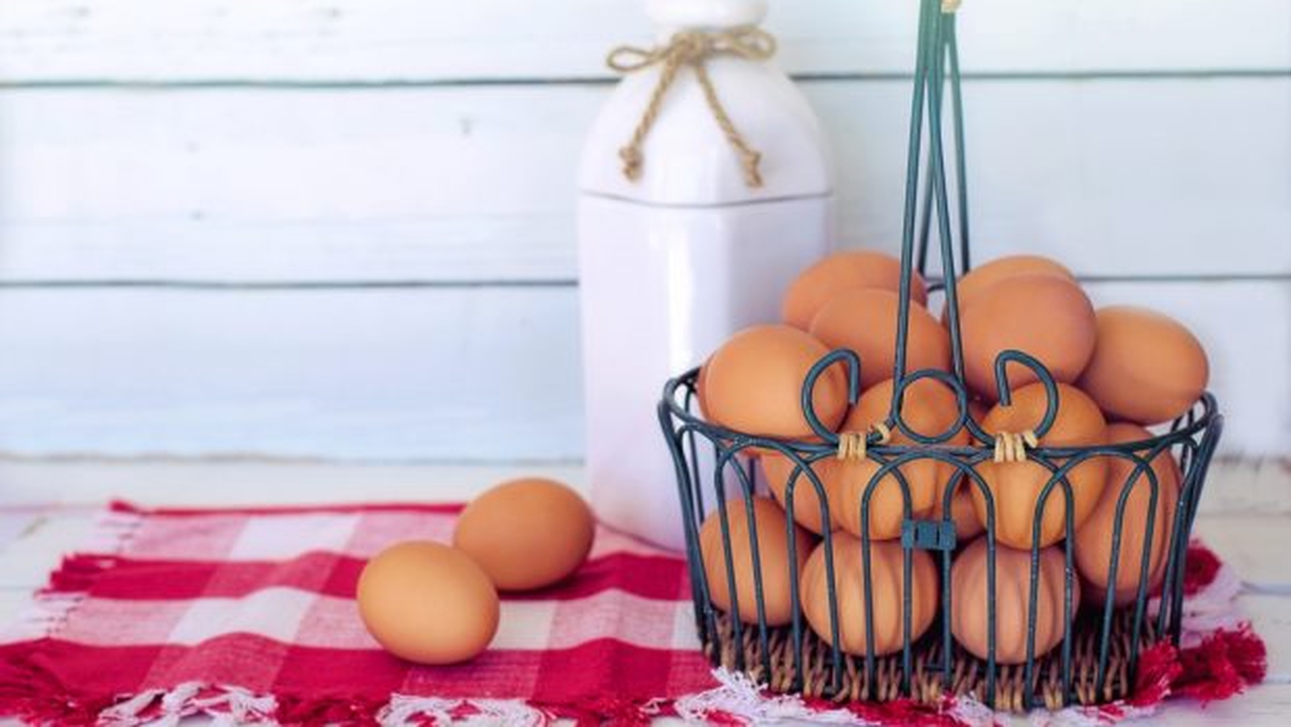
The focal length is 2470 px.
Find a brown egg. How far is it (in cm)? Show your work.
Pixel: (1129, 528)
Endpoints: (1102, 607), (1150, 434)
Size in the image = √((1150 − 1102)² + (607 − 434)²) = 180 px
Real size ≈ 5.9 cm
Depth = focal length × real size / size in the image = 2470 × 5.9 / 180 = 81.0 cm
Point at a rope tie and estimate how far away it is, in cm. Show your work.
Pixel: (694, 59)
Endpoints: (619, 153), (761, 30)
Size in the image = √((761 − 619)² + (153 − 30)²) = 188 px
Real size ≈ 7.2 cm
Depth = focal length × real size / size in the image = 2470 × 7.2 / 188 = 94.6 cm
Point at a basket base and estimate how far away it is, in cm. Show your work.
Pixel: (929, 667)
Endpoints: (709, 659), (1129, 671)
Size in the image = √((1129 − 709)² + (671 − 659)²) = 420 px
Real size ≈ 14.0 cm
Depth = focal length × real size / size in the image = 2470 × 14.0 / 420 = 82.3 cm
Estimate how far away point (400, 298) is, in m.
1.11
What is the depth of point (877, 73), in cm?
106.9
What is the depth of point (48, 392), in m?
1.13
